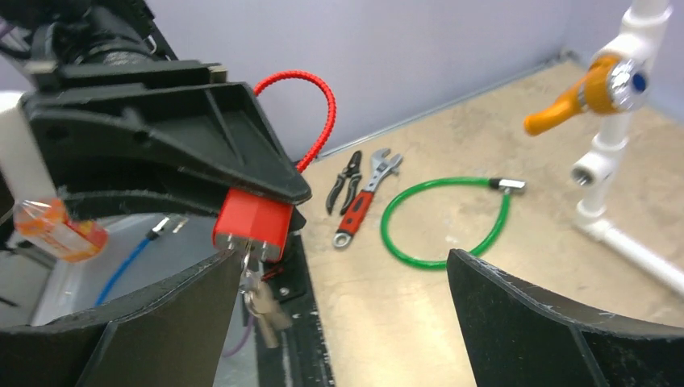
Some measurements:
Query: Taking depth into account, what's the distance between the spot at [202, 346] and the spot at [300, 125]?
Result: Approx. 76.1 centimetres.
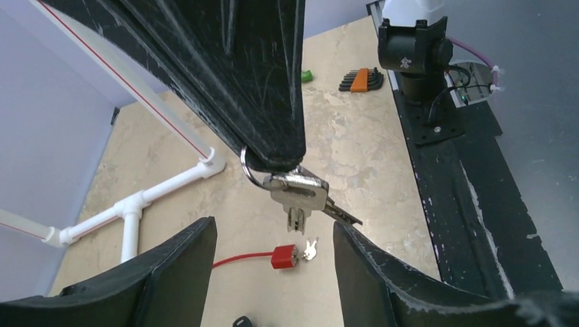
Query: Taking depth into account, what's the distance between the spot at [503, 267] and the spot at [431, 146]?
Result: Approx. 18.8 centimetres.
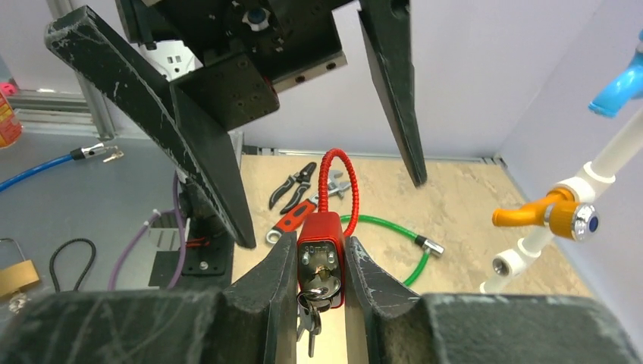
Query: Taking depth into account, what's the distance between the spot at [361, 101] and the spot at [465, 131]?
Result: Approx. 32.5 centimetres.
